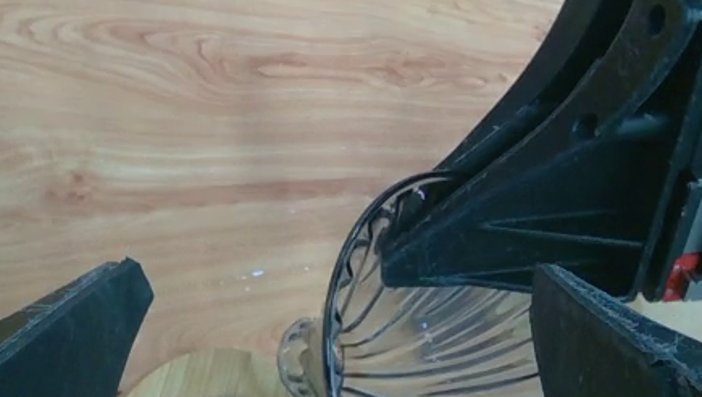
Q: What depth would a depth sensor at the camera report for the point at (68, 179)?
A) 39.3 cm
B) 60.1 cm
C) 92.0 cm
A: A
Q: Tell me the distance between the camera and the point at (289, 376).
A) 45.1 cm
B) 15.5 cm
C) 9.1 cm
D) 26.4 cm
A: D
Q: For this image, determine the depth of the point at (597, 239).
A) 21.6 cm
B) 43.5 cm
C) 10.8 cm
A: A
Q: Compare the point at (555, 292) with the point at (317, 99): which one is closer to the camera?
A) the point at (555, 292)
B) the point at (317, 99)
A: A
